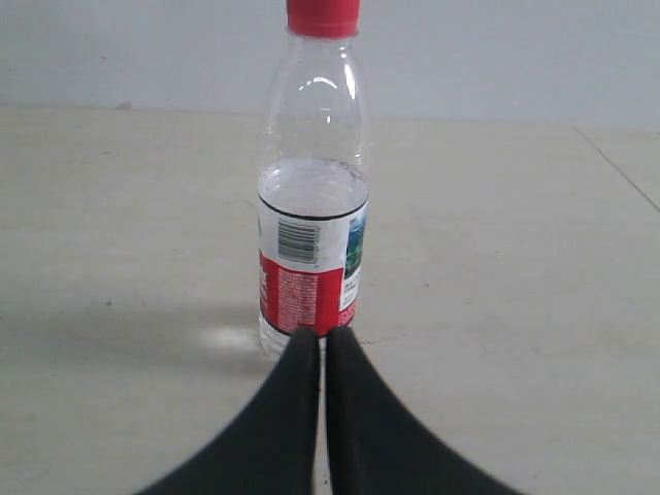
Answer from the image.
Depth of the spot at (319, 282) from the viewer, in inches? About 11.5 inches
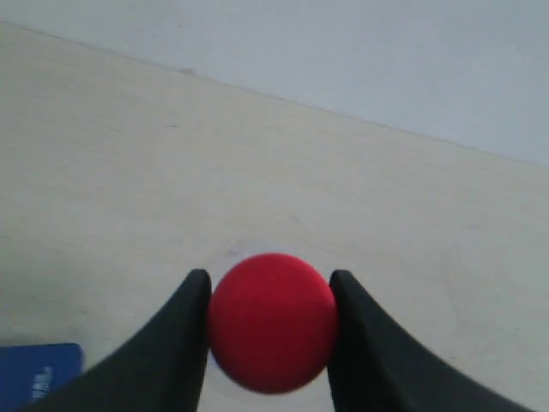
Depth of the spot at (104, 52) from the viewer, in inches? About 24.5 inches
